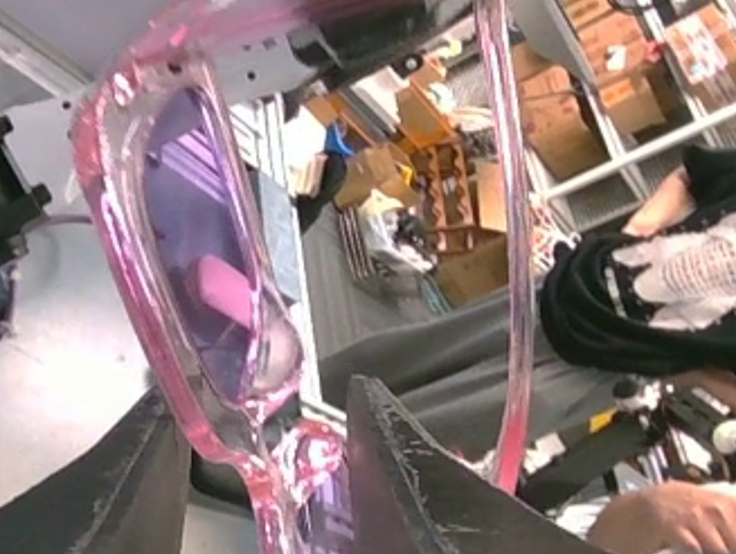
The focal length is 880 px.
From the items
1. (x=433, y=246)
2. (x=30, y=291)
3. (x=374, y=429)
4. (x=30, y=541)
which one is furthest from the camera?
(x=433, y=246)

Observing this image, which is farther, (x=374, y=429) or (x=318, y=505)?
(x=318, y=505)

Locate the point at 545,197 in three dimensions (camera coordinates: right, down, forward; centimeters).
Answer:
(80.9, -36.9, 416.0)

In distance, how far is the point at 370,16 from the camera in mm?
104

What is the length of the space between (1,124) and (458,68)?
13.586ft

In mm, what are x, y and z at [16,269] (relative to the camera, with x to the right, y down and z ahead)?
(-282, -6, 680)

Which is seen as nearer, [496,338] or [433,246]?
[496,338]

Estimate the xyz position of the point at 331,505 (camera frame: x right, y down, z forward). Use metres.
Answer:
(-0.007, 0.041, 0.159)

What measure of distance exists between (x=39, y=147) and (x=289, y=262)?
1.702 feet

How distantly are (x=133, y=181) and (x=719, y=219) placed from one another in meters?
1.71

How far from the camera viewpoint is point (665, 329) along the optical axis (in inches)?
63.35

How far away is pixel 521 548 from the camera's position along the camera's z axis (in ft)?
0.25

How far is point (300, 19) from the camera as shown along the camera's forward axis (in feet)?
0.34

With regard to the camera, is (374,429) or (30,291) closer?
(374,429)

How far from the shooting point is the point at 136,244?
0.11 meters

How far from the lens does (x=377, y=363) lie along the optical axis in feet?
6.22

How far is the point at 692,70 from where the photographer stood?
154.51 inches

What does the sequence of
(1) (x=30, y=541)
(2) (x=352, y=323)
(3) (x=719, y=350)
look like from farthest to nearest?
(2) (x=352, y=323) → (3) (x=719, y=350) → (1) (x=30, y=541)

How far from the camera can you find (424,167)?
3.82 m

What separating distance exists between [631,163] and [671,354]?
105.13 inches

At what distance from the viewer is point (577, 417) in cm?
164.3

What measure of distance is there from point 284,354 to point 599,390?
1.55 m

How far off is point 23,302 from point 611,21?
4.06m
